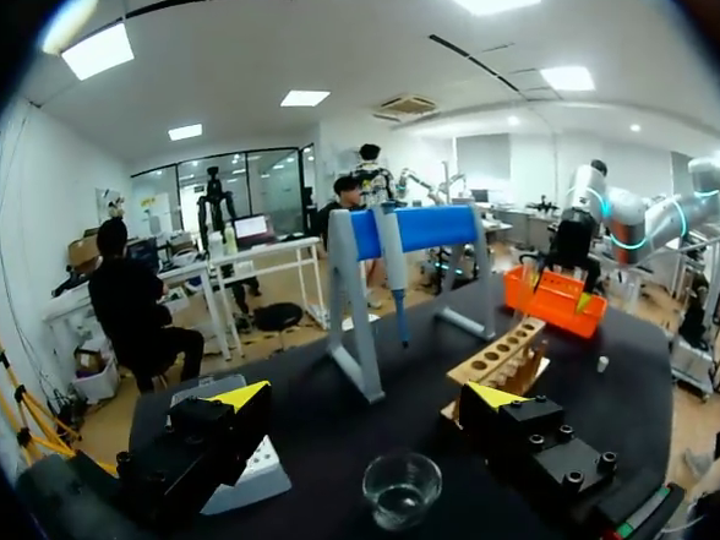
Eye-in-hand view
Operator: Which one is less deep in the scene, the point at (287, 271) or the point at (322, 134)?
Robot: point at (287, 271)
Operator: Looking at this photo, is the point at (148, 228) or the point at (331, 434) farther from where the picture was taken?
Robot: point at (148, 228)
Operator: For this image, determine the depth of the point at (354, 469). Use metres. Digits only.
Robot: 0.24
